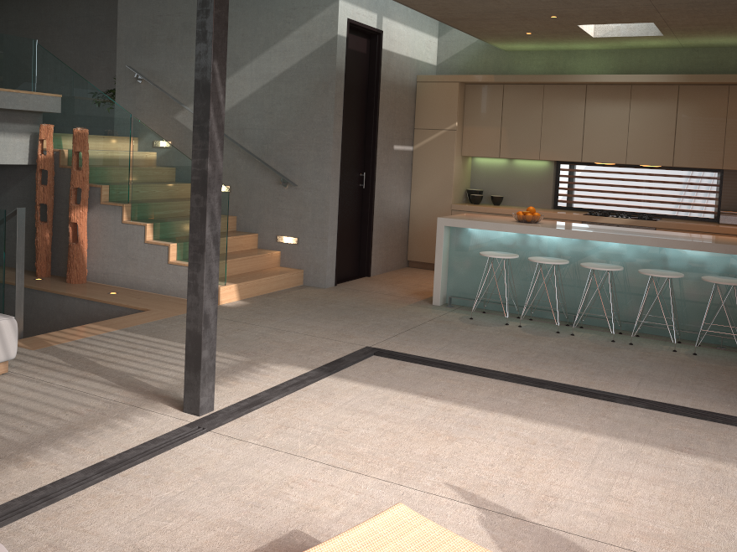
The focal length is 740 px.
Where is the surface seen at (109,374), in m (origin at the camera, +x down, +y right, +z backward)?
(0.63, -1.69, -4.94)

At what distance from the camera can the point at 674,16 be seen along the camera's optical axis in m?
6.73

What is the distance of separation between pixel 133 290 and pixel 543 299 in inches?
162

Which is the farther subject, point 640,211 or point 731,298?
point 640,211

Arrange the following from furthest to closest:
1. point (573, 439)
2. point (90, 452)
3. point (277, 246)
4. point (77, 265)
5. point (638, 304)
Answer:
point (277, 246), point (77, 265), point (638, 304), point (573, 439), point (90, 452)

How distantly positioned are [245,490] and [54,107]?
5869 millimetres

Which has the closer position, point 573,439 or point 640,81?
point 573,439

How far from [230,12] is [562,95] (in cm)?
411

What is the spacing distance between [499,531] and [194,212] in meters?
2.27

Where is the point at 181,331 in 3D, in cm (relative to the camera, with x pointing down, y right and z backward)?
(44, -151, -611)

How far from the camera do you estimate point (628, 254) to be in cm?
679

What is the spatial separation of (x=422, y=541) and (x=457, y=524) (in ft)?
2.44

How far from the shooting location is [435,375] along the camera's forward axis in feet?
17.4

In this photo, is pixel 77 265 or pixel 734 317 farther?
pixel 77 265

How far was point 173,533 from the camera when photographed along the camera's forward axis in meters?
3.07

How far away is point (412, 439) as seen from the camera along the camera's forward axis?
13.6 feet

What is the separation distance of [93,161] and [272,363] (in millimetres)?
3839

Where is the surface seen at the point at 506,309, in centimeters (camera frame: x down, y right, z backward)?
(31, 128, -689)

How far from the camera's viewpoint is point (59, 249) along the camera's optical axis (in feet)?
26.7

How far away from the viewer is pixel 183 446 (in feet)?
12.8

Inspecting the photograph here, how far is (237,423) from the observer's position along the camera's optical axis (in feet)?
14.0

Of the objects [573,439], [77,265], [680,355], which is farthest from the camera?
[77,265]

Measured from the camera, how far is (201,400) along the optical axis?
4.27m
